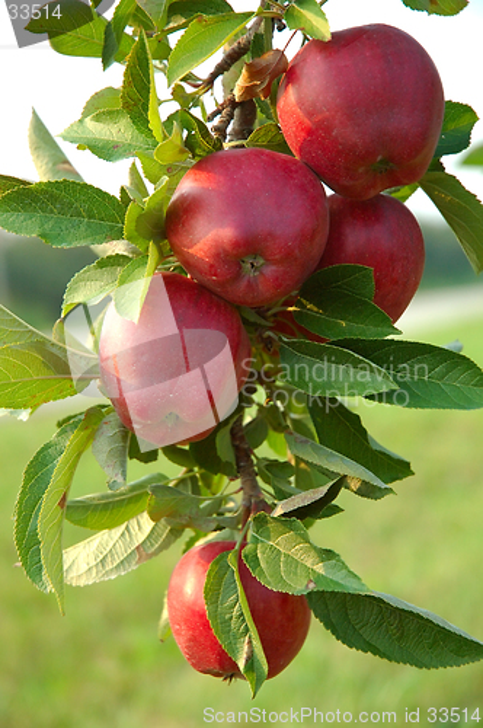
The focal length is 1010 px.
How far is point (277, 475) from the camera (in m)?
0.513
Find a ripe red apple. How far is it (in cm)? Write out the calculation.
Position in the image: (362, 109)
Edges: (346, 29), (380, 191)
Size in pixels = √((380 - 346)² + (191 - 29)²) = 166 px
Physical size ≈ 7.1 cm
Distance = focal length × physical size / size in pixels = 1010 × 7.1 / 166 = 43.2 cm
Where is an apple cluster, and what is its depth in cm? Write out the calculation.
Position in the image: (265, 265)
Edges: (173, 632), (370, 25)
Size in pixels = √((370 - 173)² + (632 - 25)²) = 638 px
Physical size ≈ 27.8 cm
Distance = focal length × physical size / size in pixels = 1010 × 27.8 / 638 = 44.0 cm
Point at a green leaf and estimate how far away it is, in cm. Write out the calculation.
Position in the image: (50, 503)
Edges: (34, 583), (73, 418)
Size in pixels = √((73 - 34)² + (583 - 418)²) = 170 px
Physical size ≈ 7.8 cm
Distance = focal length × physical size / size in pixels = 1010 × 7.8 / 170 = 46.3 cm
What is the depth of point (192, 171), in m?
0.435
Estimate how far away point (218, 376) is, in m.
0.449
